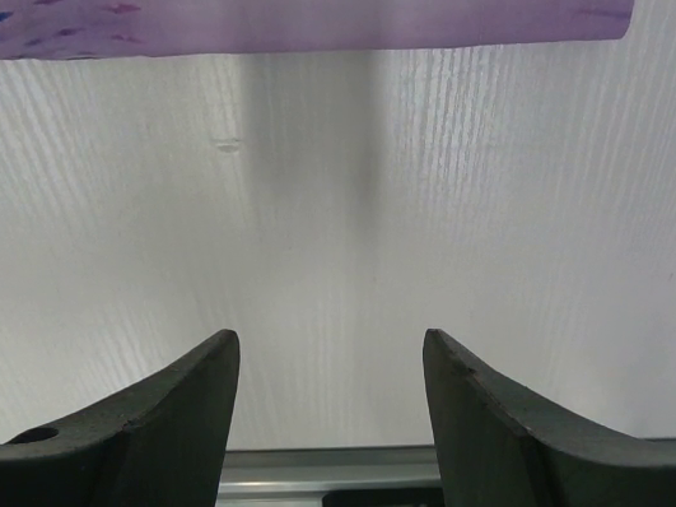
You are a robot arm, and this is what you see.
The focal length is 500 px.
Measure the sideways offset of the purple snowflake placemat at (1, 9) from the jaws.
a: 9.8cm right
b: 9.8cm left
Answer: b: 9.8cm left
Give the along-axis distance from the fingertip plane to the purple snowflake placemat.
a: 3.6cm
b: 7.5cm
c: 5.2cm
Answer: b: 7.5cm
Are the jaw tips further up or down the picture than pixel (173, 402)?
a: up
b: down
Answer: a: up
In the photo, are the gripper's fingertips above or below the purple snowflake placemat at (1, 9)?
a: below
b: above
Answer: a: below
